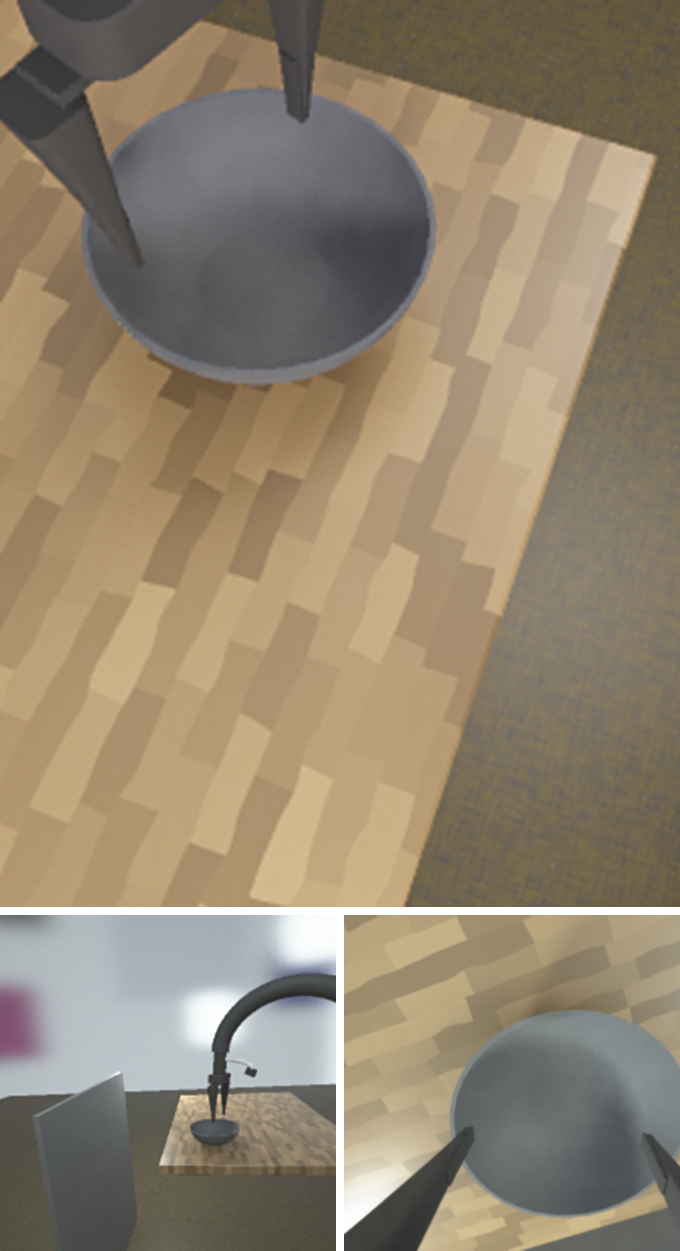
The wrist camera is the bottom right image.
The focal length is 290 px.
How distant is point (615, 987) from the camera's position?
206mm

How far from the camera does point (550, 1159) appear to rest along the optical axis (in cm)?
25.7

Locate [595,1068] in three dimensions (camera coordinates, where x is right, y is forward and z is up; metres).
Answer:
(0.070, 0.229, 0.012)

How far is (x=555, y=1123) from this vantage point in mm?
254

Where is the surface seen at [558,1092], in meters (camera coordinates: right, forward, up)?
(0.041, 0.241, -0.008)

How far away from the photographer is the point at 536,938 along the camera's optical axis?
20.1 cm

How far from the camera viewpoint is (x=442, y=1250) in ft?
1.104

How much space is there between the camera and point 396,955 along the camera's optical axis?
0.710ft

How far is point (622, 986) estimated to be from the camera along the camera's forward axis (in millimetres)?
205

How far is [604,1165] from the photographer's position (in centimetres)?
24.4

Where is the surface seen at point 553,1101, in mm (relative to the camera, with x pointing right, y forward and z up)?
(37, 245, -16)

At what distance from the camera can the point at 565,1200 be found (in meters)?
0.240
